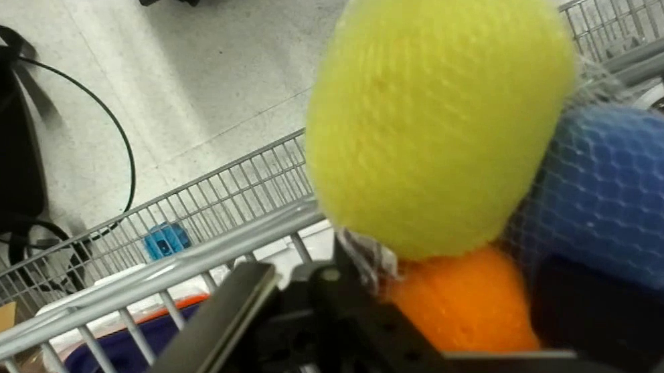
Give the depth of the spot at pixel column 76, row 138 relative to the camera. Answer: Approx. 0.990 metres
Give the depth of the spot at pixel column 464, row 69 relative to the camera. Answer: Approx. 0.120 metres
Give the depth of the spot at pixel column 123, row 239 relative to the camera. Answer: Approx. 1.004 metres
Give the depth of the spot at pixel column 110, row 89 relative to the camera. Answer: Approx. 0.955 metres
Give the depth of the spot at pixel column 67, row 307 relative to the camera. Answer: Approx. 0.234 metres
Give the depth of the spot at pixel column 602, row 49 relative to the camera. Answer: Approx. 0.709 metres
